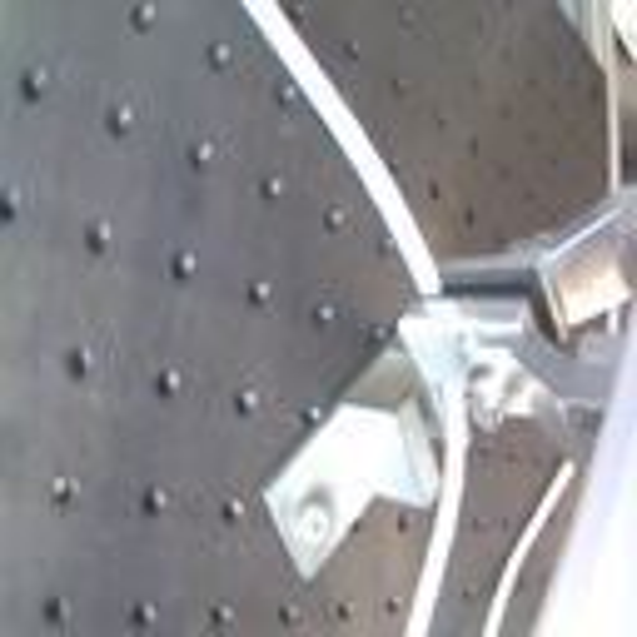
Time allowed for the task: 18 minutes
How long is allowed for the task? The task is allowed 18 minutes.
10 cm: is the spot at pixel column 196, row 539 farther than that from the camera? yes
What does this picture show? A dark panel with a grid of holes, with shiny metal parts and white cables in front of it.
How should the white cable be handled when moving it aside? Gently, without kinking or yanking it
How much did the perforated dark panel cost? Can't tell from the photo
the spot at pixel column 405, row 505 further from lens than the spot at pixel column 485, row 186 no
What's the depth to the spot at pixel column 102, row 206? In centimetres, please. about 12.9 cm
